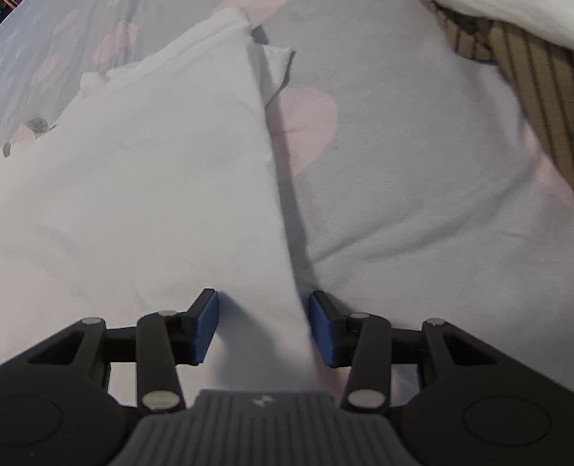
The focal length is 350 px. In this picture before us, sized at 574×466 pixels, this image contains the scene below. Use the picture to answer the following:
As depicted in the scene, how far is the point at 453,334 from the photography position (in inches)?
3.31

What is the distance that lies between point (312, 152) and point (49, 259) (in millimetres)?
200

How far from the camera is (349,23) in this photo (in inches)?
8.25

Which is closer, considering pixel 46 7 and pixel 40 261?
pixel 40 261

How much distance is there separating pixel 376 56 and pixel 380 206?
0.331 ft

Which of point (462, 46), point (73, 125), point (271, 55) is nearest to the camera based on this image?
point (462, 46)

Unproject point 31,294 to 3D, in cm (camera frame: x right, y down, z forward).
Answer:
(-19.5, 5.0, 21.4)

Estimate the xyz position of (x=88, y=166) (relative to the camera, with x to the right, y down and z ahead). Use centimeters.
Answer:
(-15.1, -5.0, 23.2)

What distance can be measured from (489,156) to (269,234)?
11.7 centimetres

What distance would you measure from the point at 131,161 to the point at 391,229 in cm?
16.4

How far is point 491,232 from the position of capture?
14.1 cm

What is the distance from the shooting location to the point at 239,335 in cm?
15.1

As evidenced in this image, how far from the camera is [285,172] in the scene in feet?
0.613

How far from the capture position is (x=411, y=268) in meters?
0.149

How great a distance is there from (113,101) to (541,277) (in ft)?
1.051

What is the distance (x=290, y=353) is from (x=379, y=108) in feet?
0.441

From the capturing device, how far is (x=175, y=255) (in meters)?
0.177

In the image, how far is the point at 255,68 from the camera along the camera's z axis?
20.1 cm

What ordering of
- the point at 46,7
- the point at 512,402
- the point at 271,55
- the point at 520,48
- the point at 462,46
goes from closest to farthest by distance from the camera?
the point at 512,402, the point at 520,48, the point at 462,46, the point at 271,55, the point at 46,7

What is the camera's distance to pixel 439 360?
0.071m

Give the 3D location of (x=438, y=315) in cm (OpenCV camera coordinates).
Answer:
(6.5, 3.6, 13.8)

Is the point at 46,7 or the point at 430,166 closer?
the point at 430,166

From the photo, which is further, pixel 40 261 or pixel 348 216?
pixel 40 261
